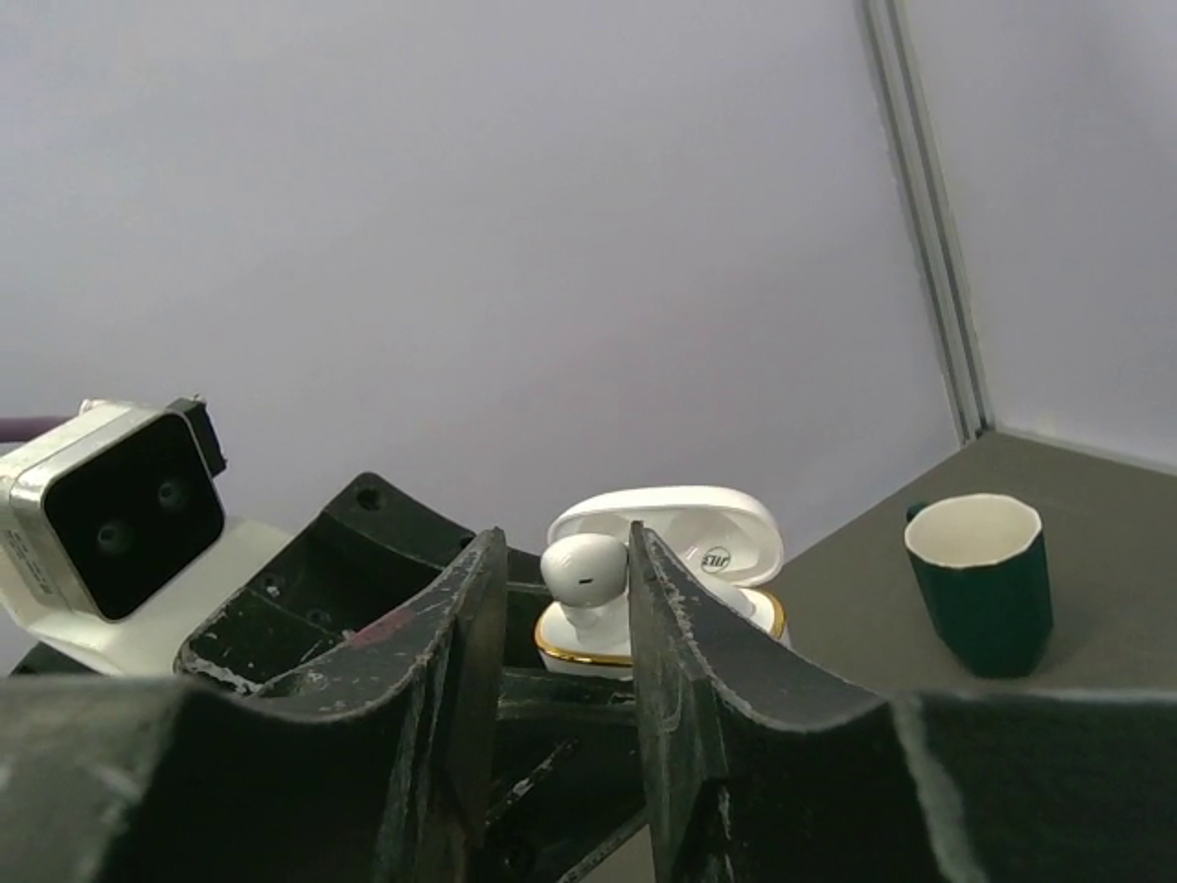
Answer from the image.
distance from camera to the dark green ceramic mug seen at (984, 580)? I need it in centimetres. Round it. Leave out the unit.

46

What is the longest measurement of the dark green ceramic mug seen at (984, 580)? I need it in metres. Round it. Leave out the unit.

0.13

